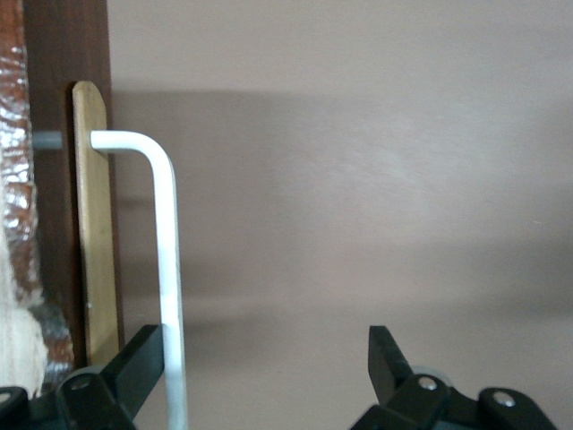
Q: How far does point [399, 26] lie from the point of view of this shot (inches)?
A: about 12.0 inches
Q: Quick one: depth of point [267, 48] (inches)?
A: about 11.5 inches
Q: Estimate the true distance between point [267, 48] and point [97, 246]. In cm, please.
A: about 22.5 centimetres
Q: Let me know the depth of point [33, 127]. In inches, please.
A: about 4.3 inches
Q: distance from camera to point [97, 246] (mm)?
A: about 143 millimetres
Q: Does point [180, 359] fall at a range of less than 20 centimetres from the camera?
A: yes
